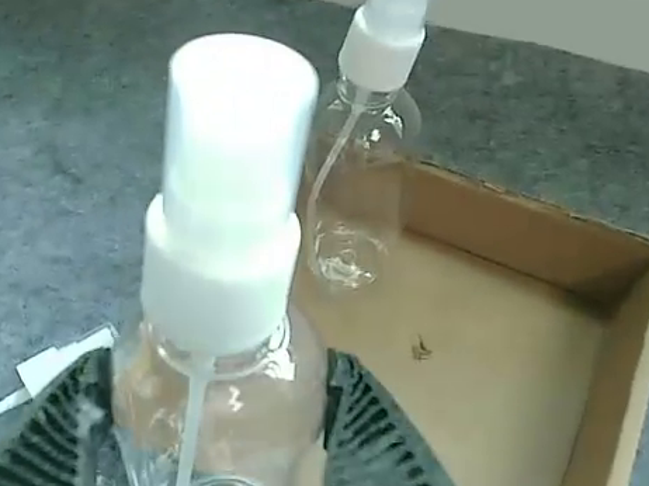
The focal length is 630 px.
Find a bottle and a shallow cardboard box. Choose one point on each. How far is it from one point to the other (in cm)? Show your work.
Bottle: at (221, 367), depth ≈ 10.7 cm
Shallow cardboard box: at (534, 302), depth ≈ 27.0 cm
Difference in the image plane ≈ 12.8 cm
Depth difference = 27.0 - 10.7 = 16.3 cm
Straight-line distance = √(difference in the image plane² + depth difference²) = √(12.8² + 16.3²) = 20.7 cm
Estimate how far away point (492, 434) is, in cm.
23.9
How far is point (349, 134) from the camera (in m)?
0.219
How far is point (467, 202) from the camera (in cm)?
26.7
